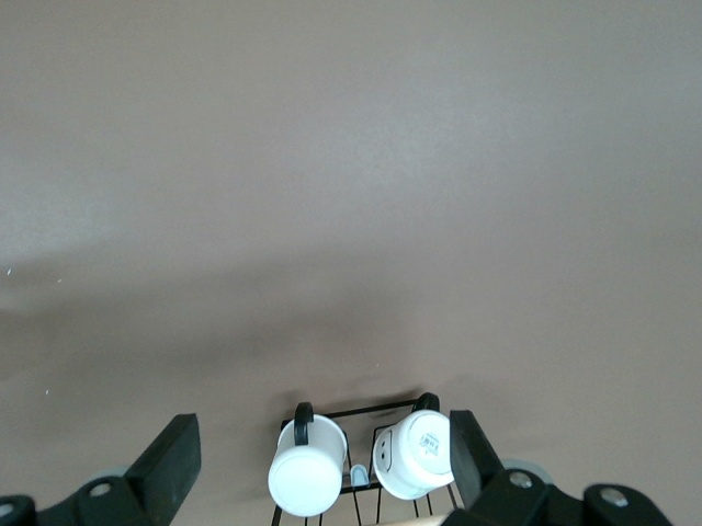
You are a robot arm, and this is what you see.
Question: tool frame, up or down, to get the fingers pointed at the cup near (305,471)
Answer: down

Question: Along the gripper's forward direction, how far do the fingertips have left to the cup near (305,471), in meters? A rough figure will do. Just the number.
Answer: 0.30

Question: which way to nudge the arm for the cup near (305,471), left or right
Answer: left

